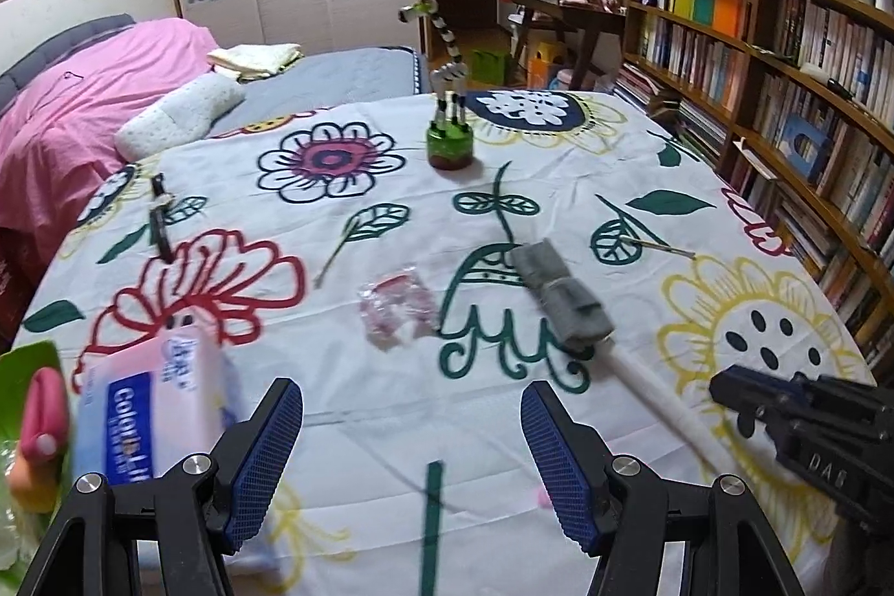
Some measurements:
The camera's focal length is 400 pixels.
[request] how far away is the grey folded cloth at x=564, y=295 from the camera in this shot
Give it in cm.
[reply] Roughly 22.5 cm from the viewpoint.
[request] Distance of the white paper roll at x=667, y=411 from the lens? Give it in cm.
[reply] Approximately 18.5 cm.
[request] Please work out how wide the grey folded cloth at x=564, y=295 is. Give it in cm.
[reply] roughly 3.1 cm
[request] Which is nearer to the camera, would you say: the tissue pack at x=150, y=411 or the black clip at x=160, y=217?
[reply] The tissue pack is closest.
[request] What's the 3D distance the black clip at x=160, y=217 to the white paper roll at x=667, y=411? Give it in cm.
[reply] My estimate is 42.7 cm.
